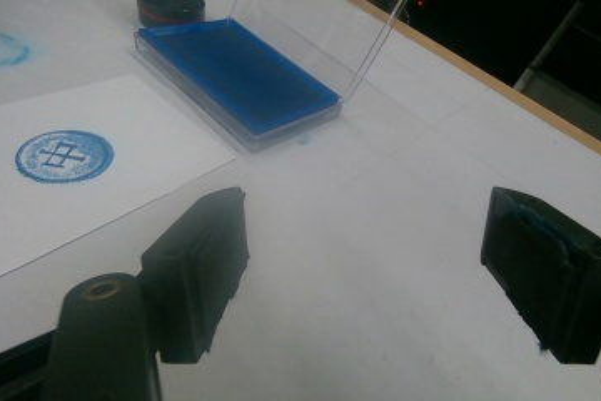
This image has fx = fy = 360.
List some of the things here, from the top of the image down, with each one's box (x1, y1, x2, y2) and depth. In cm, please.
- blue ink pad: [135, 18, 341, 150], 25.2 cm
- dark round stamp: [15, 130, 114, 184], 18.7 cm

